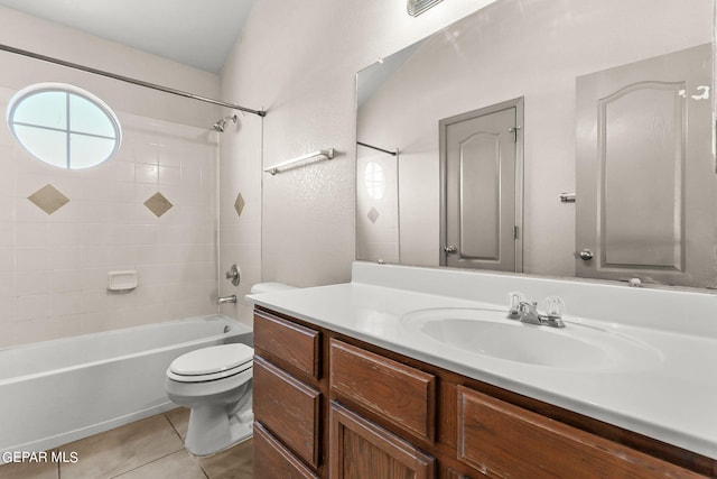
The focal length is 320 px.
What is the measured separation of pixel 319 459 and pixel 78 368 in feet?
5.45

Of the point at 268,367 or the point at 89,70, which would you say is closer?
the point at 268,367

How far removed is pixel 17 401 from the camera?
62.7 inches

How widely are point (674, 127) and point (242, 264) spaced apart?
2.44 m

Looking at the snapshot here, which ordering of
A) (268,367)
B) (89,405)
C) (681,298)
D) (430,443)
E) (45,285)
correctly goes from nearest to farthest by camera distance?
(430,443)
(681,298)
(268,367)
(89,405)
(45,285)

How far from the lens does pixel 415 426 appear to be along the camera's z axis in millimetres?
634

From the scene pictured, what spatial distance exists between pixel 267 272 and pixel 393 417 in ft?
5.57

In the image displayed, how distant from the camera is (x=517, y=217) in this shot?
3.29 ft

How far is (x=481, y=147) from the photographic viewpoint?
109cm

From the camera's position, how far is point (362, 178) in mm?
1515

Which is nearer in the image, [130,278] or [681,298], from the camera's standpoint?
[681,298]

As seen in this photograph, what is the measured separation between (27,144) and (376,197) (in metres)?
2.44

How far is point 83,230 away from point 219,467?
1.86 m

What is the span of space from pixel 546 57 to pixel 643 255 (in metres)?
0.61

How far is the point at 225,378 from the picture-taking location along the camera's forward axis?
1579 mm

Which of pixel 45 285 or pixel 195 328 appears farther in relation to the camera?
pixel 195 328

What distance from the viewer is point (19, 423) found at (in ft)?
5.26

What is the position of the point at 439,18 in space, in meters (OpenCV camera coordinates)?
(0.30, -0.83, 1.21)

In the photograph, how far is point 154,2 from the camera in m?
2.16

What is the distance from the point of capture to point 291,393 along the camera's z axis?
96 cm

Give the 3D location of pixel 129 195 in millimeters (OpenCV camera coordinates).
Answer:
(-1735, -331, 2457)

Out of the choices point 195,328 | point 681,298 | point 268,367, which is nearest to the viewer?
point 681,298

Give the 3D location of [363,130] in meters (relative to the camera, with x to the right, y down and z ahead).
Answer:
(0.02, -0.50, 1.50)
